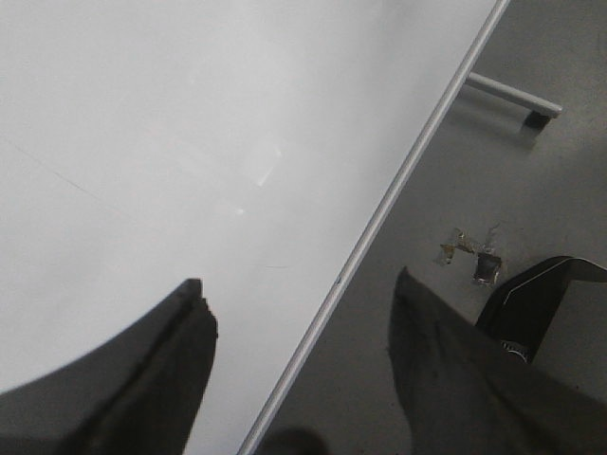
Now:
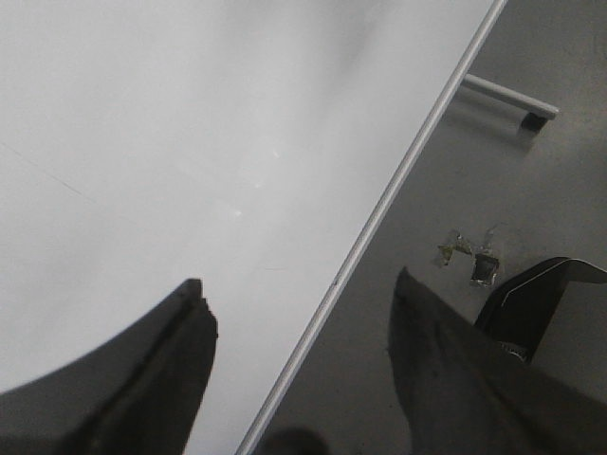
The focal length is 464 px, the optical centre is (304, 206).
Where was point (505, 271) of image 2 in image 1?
[508, 270]
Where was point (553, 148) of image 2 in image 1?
[556, 146]
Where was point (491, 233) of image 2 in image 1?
[494, 232]
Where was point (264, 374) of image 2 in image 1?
[267, 373]
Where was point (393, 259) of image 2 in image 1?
[395, 257]
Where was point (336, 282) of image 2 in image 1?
[339, 281]
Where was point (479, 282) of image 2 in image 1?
[481, 280]
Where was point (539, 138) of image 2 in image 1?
[542, 137]
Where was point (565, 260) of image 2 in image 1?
[567, 259]
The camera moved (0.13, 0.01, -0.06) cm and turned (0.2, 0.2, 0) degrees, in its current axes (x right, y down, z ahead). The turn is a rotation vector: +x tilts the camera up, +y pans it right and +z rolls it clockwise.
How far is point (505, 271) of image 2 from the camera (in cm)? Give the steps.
In image 1: (508, 270)
Lens distortion: small
Without the rotation = (508, 270) rotated by (-0.2, -0.2, 0) degrees = (506, 272)
Parallax in x = 506 − 505 = 1 px, too small to triangulate
Depth by eye ≈ 108.8 cm
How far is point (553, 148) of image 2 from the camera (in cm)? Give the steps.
In image 1: (556, 146)
Lens distortion: small
Without the rotation = (556, 146) rotated by (-0.2, -0.2, 0) degrees = (554, 148)
Parallax in x = 554 − 553 = 1 px, too small to triangulate
Depth by eye ≈ 116.1 cm
